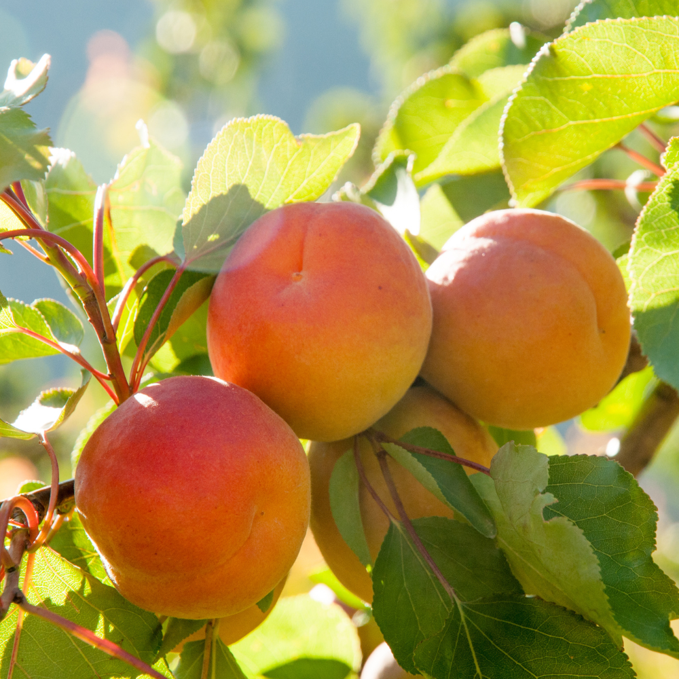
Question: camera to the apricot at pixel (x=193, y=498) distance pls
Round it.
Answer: 0.20 m.

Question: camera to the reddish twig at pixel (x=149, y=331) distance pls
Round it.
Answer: 0.24 m.

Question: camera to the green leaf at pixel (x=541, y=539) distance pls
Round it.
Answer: 0.21 m.

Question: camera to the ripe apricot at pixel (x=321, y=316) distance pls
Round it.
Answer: 0.23 m.

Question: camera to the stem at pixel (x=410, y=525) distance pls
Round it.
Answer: 0.24 m.

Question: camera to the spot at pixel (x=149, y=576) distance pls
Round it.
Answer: 0.21 m.

